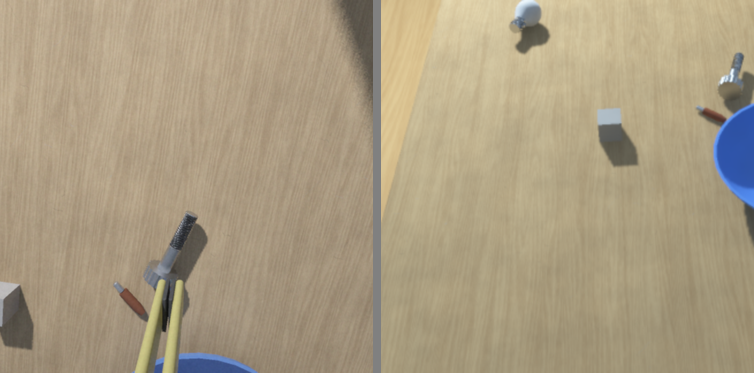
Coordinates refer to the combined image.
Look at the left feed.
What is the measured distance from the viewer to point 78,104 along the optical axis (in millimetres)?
269

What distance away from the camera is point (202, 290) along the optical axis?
0.972 feet

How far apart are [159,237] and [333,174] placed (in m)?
0.163

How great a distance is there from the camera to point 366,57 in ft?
0.838

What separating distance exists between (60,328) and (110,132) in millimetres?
194

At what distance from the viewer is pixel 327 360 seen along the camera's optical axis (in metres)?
0.306

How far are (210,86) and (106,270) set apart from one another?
7.41 inches

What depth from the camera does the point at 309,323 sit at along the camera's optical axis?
0.299 meters

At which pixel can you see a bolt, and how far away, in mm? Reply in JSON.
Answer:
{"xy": [171, 253], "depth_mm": 269}

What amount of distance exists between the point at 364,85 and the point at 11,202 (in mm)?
319

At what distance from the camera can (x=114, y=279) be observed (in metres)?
0.297

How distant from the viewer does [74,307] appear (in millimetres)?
303

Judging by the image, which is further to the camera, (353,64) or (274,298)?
(274,298)

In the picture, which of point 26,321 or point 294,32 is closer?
point 294,32

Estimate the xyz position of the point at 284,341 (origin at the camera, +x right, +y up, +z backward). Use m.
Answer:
(0.094, -0.149, -0.303)

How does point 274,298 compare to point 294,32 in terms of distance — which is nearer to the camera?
point 294,32

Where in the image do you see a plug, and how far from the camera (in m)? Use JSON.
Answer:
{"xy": [129, 298], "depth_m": 0.291}

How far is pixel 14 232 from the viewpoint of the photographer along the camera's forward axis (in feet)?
0.955

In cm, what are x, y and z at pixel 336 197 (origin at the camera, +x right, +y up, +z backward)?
(13.1, -1.0, -27.7)
